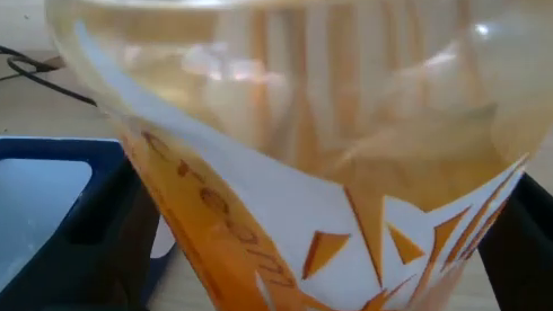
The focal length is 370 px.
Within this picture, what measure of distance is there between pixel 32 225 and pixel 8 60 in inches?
12.77

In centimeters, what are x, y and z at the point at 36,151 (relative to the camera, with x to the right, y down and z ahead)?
(-10.8, -0.2, 16.9)

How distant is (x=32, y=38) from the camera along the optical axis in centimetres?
41.9

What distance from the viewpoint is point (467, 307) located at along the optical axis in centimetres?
16.9

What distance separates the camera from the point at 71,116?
0.933 ft

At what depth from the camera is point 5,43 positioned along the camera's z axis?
43.3cm

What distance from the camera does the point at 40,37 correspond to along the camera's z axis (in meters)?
0.41

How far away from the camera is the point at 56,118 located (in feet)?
0.93

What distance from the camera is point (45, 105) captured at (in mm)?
303

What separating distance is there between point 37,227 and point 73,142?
0.04 metres

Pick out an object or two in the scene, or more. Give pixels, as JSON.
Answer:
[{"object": "bottle", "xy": [318, 170]}]

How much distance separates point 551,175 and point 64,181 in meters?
0.25

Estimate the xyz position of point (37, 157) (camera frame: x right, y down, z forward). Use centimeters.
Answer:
(-10.6, 0.1, 16.6)

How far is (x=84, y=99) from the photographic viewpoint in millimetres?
305

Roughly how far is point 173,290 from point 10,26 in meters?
0.40
